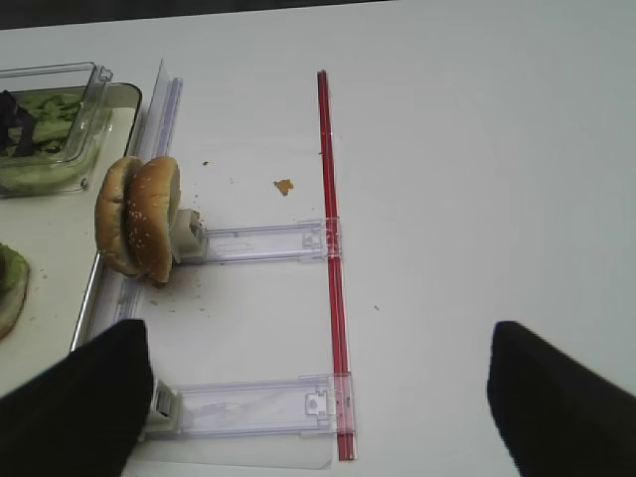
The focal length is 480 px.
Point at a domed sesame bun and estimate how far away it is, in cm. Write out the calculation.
Position in the image: (155, 194)
Opposite edges: (144, 273), (158, 157)
Size in pixels = √((158 - 144)² + (273 - 157)²) = 117 px
Real size ≈ 8.3 cm
Distance = focal length × real size / size in pixels = 480 × 8.3 / 117 = 34.1 cm
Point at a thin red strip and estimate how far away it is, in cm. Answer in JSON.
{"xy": [339, 333], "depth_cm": 35.7}
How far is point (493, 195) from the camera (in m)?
0.43
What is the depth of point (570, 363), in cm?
9.5
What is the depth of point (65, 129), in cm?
47.2
